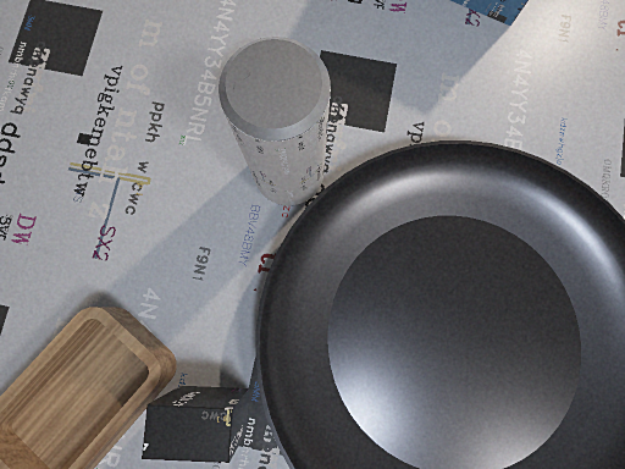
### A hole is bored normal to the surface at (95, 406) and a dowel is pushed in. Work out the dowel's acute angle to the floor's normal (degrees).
0 deg.

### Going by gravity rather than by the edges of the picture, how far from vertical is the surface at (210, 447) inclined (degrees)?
90 deg.

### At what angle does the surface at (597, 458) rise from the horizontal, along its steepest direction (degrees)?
22 deg.

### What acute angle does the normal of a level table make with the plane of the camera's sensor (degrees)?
80 deg.

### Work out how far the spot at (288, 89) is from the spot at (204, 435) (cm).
18.8cm.

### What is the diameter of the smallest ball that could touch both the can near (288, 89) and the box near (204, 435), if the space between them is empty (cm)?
13.3cm.

